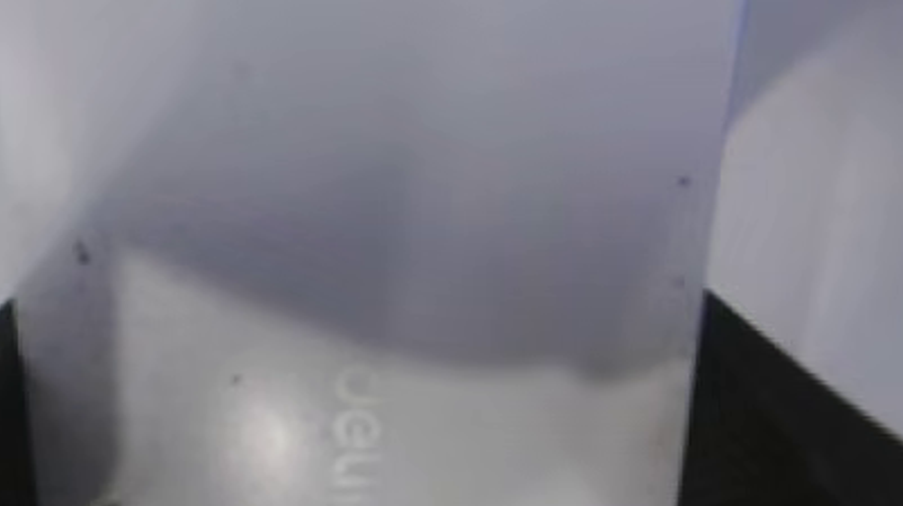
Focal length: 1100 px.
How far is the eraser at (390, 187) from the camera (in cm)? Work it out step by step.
Physical size ≈ 5.8 cm
Opposite edges: (21, 187), (712, 187)
Size in pixels = 712 − 21 = 691 px
Depth = focal length × physical size ÷ size in pixels = 1100 × 5.8 ÷ 691 = 9.2 cm
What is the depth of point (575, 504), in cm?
10.5
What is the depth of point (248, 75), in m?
0.091
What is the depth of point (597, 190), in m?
0.094
